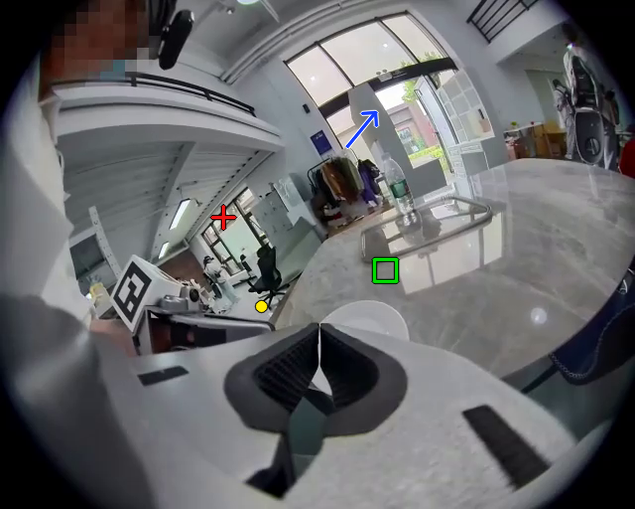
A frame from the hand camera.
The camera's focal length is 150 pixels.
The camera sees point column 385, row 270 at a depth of 0.31m.
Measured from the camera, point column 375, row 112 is 1.28m away.
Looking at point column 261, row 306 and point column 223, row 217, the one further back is point column 223, row 217.
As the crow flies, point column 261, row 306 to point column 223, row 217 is 3.37m.
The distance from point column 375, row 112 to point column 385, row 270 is 1.91m.
